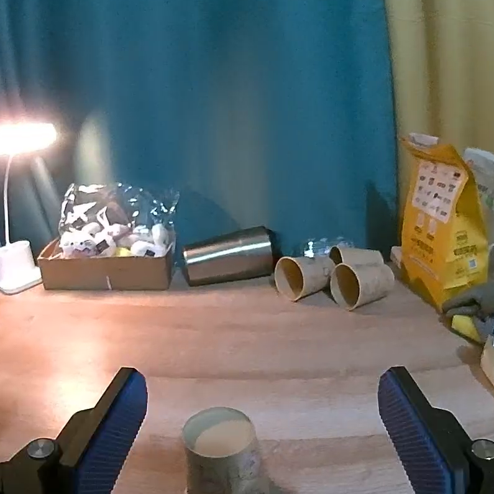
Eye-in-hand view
Operator: Would a line sliding down from the top of the photo reach the paper cup before the steel tumbler?
Robot: No.
Operator: To stretch a string straight from the camera to one object, which needs the shorter string, the paper cup or the steel tumbler?
Robot: The paper cup.
